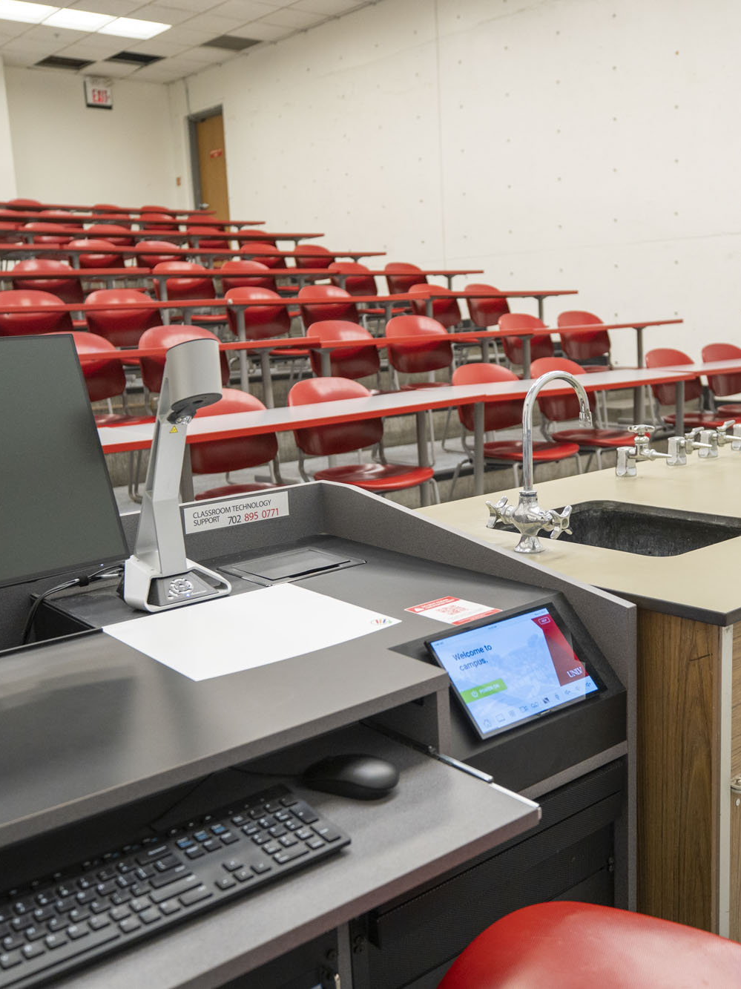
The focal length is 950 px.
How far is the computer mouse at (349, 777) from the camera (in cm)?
95.1
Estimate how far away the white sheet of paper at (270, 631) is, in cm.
119.1
